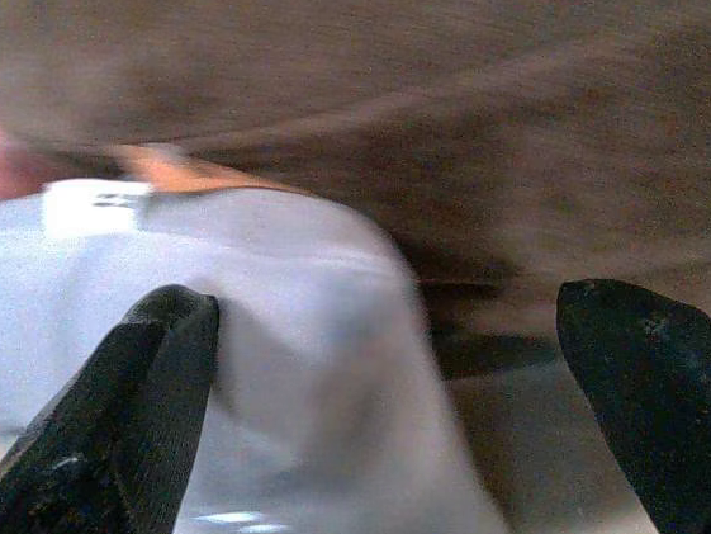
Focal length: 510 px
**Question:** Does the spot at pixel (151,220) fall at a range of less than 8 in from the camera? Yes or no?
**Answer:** Yes.

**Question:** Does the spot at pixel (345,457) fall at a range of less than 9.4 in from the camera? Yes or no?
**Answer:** Yes.

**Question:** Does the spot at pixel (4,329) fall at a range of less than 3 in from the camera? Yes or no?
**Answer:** No.

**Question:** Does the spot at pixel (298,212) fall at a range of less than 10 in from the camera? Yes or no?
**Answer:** Yes.

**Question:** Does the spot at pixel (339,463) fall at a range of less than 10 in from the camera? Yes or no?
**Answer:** Yes.

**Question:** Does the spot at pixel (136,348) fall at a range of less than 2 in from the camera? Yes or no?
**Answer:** No.

